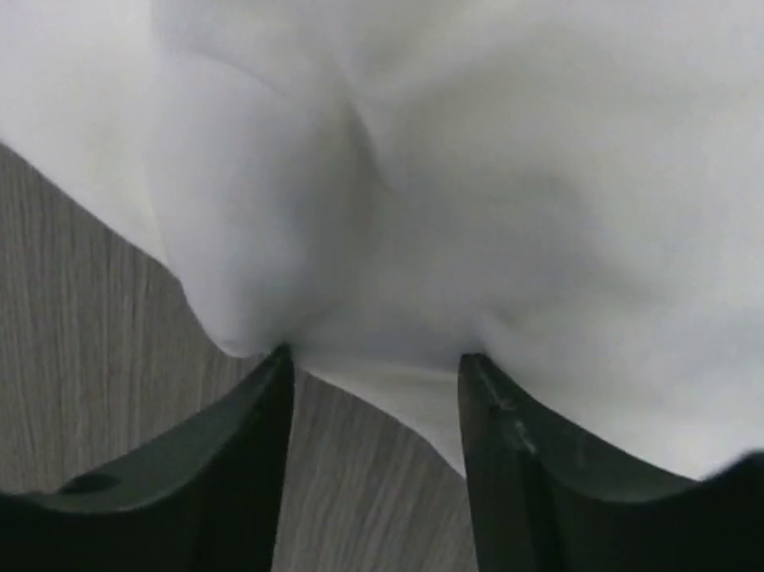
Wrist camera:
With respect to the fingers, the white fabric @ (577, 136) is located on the right.
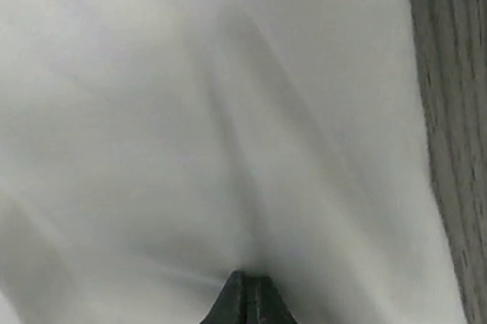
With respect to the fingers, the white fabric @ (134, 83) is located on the left.
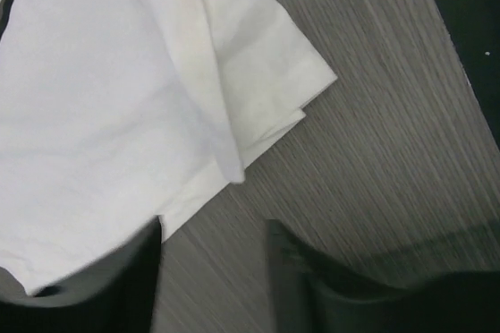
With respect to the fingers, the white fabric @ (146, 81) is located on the left.
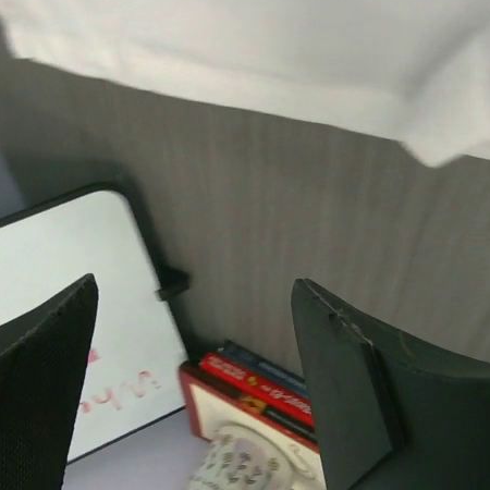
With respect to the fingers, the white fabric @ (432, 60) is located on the right.
